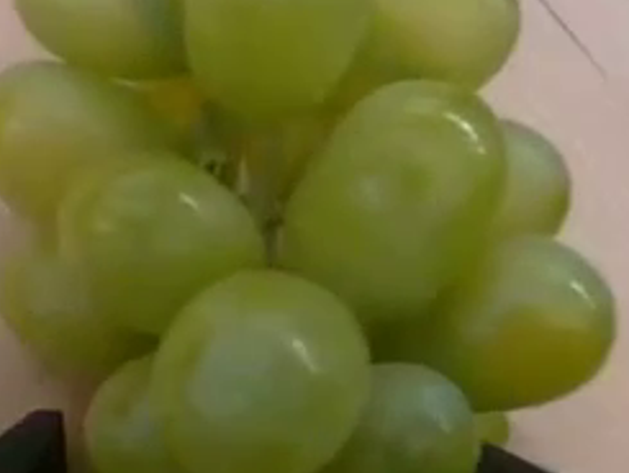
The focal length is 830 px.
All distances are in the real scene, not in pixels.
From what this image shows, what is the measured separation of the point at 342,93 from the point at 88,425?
0.140ft

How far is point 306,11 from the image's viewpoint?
75mm

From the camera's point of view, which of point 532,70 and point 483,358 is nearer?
point 483,358

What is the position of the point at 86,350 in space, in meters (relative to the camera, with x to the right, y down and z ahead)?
(-0.025, 0.012, 0.087)

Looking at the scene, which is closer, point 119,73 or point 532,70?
point 119,73

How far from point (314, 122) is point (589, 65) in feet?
0.179

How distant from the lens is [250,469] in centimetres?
6.9

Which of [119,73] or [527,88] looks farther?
[527,88]

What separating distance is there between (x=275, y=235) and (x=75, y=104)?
0.024m

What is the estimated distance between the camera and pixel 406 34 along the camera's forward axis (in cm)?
8.8

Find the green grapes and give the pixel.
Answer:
(291, 335)

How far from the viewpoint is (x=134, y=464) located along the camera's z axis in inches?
3.09

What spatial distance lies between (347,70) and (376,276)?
0.023m

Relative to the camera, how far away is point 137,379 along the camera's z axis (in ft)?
0.265

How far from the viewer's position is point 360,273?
0.078 m

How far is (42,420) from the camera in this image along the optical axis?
0.093 metres

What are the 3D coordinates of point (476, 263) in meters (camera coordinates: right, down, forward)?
(0.015, 0.003, 0.085)

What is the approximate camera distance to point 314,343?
69 millimetres
